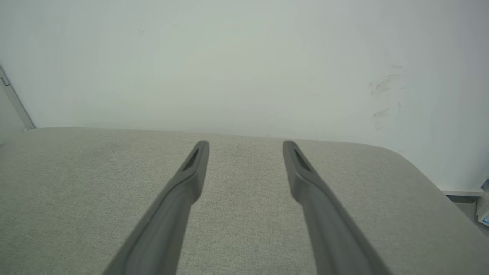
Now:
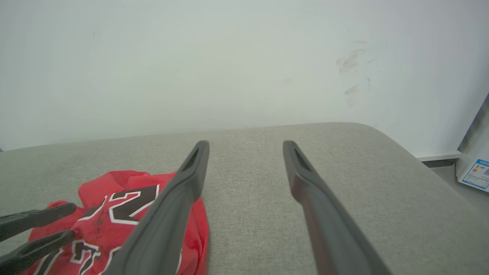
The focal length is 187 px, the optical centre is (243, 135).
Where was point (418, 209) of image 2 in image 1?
[444, 244]
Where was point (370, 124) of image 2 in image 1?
[394, 150]
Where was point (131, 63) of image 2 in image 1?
[170, 61]
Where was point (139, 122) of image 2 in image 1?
[168, 117]
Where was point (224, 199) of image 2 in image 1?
[253, 206]
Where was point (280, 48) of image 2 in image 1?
[315, 64]
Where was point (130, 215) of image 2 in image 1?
hidden
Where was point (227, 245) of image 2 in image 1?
[257, 251]
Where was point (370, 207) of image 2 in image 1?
[397, 236]
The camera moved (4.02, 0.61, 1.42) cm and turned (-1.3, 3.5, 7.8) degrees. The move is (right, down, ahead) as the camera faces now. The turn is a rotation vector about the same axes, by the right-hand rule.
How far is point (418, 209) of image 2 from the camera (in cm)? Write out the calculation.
Match in image 1: (444, 244)
Lens distortion: too large to triangulate
Estimated depth ≈ 23.9 cm
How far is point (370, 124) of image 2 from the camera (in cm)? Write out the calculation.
Match in image 1: (394, 150)
Lens distortion: small
Corrected for the turn = (394, 150) rotated by (1.3, -3.5, -7.8) degrees = (376, 126)
Disparity in x = 376 − 370 = 6 px, too small to triangulate
Estimated depth ≈ 66.3 cm
